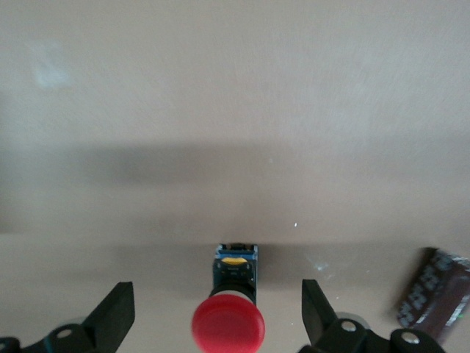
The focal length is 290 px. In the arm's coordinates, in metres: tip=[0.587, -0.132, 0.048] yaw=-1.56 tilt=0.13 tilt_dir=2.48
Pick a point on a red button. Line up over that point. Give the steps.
Red button: at (228, 328)
Going straight down, the gripper lands at: (219, 287)
Error right in the picture: about 0.008 m
Error up in the picture: about -0.007 m
Picture right, in the arm's axes = (cos(yaw), sin(yaw)) = (cos(-1.56), sin(-1.56)) = (0.011, -1.000)
Picture up, in the arm's axes = (-sin(yaw), cos(yaw)) = (1.000, 0.011)
Move = error right * picture right + error up * picture up = 0.008 * (0.011, -1.000) + (-0.007) * (1.000, 0.011) = (-0.007, -0.008) m
Target = tip + move = (0.587, -0.132) + (-0.007, -0.008) = (0.580, -0.140) m
Distance to move = sqrt((-0.007)^2 + (-0.008)^2) = 0.011 m
Lined up to begin with (within 0.02 m)? 0.011 < 0.02, so yes
